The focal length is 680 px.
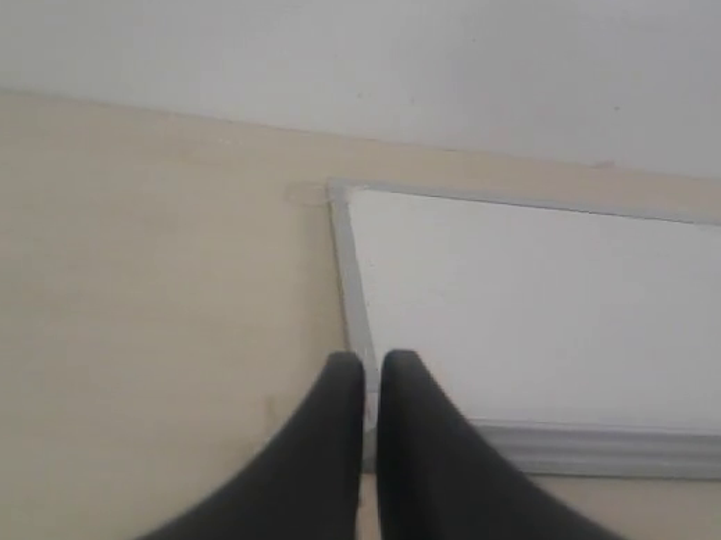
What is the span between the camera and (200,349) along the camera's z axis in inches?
15.58

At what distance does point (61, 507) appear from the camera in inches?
11.89

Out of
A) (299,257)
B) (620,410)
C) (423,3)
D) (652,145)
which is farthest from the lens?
(652,145)

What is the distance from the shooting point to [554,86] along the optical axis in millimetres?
673

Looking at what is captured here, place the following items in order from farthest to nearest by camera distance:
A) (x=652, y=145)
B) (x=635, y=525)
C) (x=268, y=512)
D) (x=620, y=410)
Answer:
(x=652, y=145), (x=620, y=410), (x=635, y=525), (x=268, y=512)

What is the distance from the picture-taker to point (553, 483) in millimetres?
355

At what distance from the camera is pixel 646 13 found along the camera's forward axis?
0.633m

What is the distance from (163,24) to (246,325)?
341 millimetres

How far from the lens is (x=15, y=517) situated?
0.295 m

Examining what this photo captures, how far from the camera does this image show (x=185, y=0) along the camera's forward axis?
0.606m

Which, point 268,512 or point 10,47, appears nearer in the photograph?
point 268,512

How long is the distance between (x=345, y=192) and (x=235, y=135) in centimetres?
14.0

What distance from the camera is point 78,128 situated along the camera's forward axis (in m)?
0.609

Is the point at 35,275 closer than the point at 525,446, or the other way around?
the point at 525,446

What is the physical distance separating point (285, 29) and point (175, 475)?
438mm

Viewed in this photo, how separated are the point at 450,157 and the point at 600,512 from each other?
0.416 m

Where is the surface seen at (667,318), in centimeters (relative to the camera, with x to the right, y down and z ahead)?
(22.4, 3.5, 49.8)

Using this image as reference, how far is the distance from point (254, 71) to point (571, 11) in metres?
0.301

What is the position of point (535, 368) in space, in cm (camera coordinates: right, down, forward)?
(10.9, 6.1, 42.6)

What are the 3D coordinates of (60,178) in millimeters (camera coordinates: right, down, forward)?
(-229, -70, 531)

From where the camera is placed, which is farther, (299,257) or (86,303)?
(299,257)

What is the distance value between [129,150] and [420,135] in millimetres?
282

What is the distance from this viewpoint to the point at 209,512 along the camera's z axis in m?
0.070
